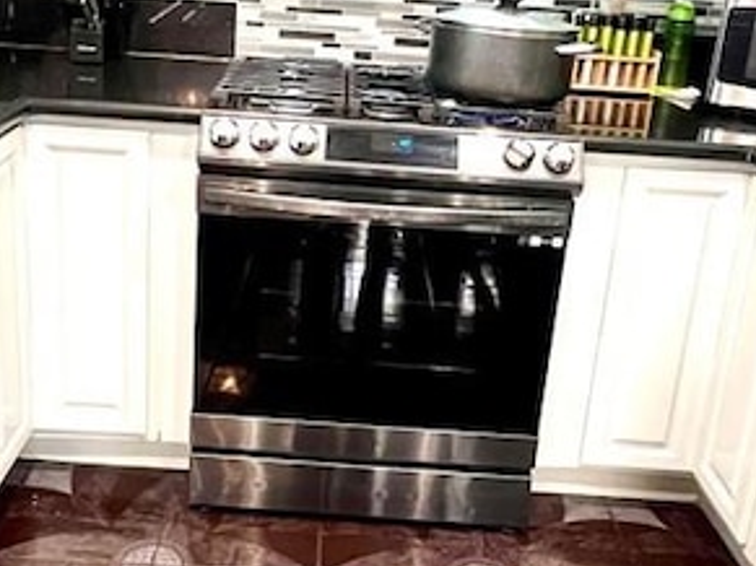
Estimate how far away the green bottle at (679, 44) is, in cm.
246.7
